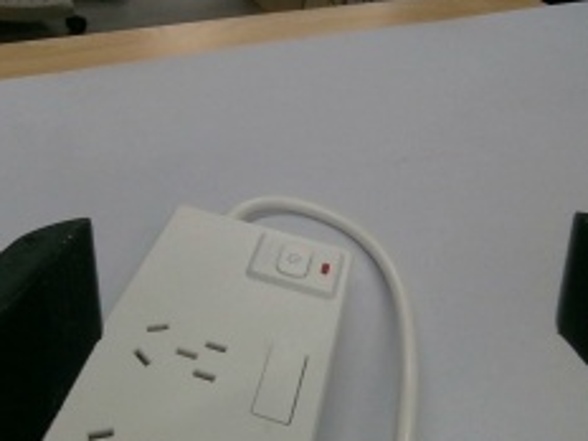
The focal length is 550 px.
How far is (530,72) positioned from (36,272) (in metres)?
0.489

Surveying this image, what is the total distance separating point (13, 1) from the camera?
1.697m

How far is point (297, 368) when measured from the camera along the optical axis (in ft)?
0.665

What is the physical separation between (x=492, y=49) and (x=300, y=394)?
0.421 meters

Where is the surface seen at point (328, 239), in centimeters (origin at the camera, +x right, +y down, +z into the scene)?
(1.7, 1.0, 29.0)

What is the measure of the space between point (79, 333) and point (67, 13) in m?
1.949

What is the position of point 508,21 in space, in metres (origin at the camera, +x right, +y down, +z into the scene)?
(0.217, -0.202, 0.563)

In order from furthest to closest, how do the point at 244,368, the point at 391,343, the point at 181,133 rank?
the point at 181,133 > the point at 391,343 > the point at 244,368

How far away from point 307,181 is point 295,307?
0.118 metres

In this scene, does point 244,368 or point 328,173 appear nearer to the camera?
point 244,368

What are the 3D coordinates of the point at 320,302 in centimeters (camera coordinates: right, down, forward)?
(1.1, 3.4, 22.7)

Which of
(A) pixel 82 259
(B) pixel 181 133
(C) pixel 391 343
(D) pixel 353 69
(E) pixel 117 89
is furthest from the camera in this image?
(D) pixel 353 69

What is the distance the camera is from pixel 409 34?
19.87 inches

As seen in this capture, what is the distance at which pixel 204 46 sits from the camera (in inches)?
18.56

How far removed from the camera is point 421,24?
52.9 centimetres

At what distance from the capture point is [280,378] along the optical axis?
19.8 centimetres

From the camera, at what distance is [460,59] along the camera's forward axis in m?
0.478

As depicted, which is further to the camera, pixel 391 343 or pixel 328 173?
pixel 328 173

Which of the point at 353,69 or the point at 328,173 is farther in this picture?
the point at 353,69

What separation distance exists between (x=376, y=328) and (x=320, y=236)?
2.35 inches

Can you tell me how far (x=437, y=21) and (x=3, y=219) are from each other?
437 mm

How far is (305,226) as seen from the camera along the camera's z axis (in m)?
0.293

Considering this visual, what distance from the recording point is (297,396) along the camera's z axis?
194 mm
